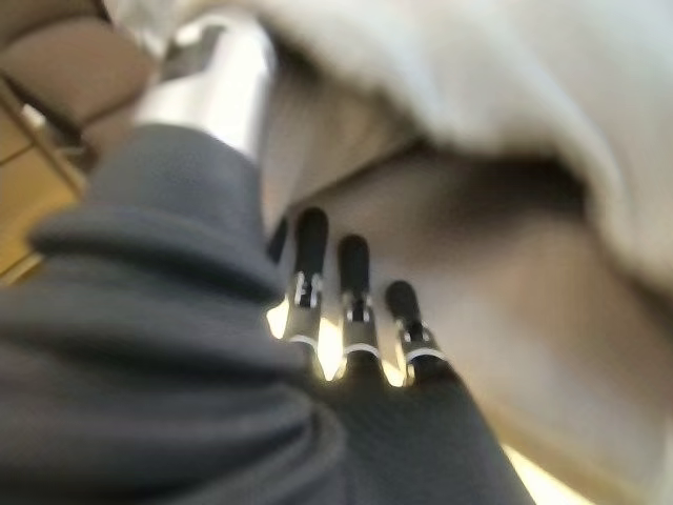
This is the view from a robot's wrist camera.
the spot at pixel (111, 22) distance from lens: 50.5 centimeters
